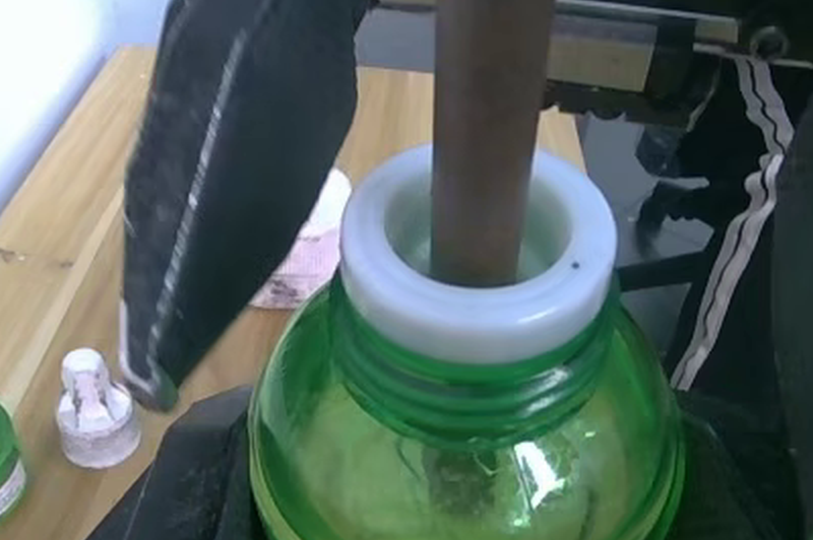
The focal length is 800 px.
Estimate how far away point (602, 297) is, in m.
0.06
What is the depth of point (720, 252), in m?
0.83
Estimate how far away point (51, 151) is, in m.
0.41
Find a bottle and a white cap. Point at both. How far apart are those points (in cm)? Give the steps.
Bottle: pixel (468, 451), depth ≈ 6.4 cm
White cap: pixel (96, 413), depth ≈ 26.8 cm
Difference across the image ≈ 10.3 cm
Depth difference = 26.8 - 6.4 = 20.4 cm
Straight-line distance = sqrt(difference across the image^2 + depth difference^2) = sqrt(10.3^2 + 20.4^2) = 22.9 cm
